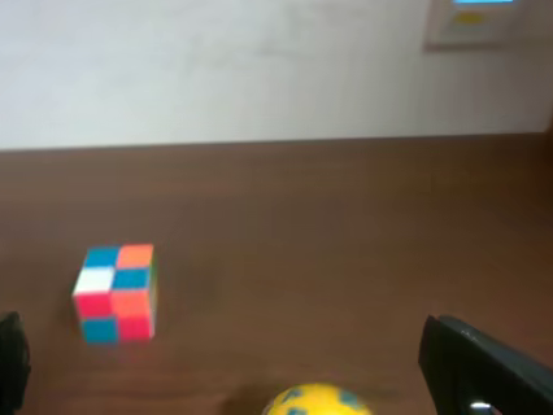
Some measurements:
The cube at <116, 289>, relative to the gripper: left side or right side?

Left, I think.

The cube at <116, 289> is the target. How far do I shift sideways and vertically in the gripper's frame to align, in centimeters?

Move the gripper 7.8cm left and 11.6cm down.

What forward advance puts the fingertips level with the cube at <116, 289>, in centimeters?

Around 15.7cm forward.

